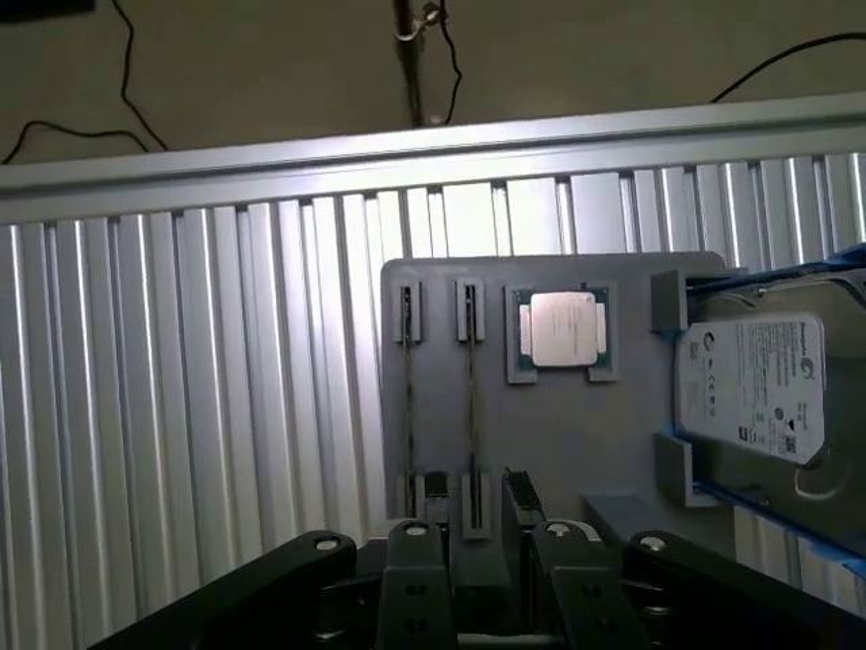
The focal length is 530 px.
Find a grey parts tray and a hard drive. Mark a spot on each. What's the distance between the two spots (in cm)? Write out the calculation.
Grey parts tray: at (575, 427), depth ≈ 31.6 cm
Hard drive: at (771, 352), depth ≈ 22.2 cm
Gap across the image ≈ 7.5 cm
Depth gap = 31.6 - 22.2 = 9.4 cm
Distance = √(gap across the image² + depth gap²) = √(7.5² + 9.4²) = 12.0 cm
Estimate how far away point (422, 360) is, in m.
0.32
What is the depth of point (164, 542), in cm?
32.2
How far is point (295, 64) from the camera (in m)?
1.18
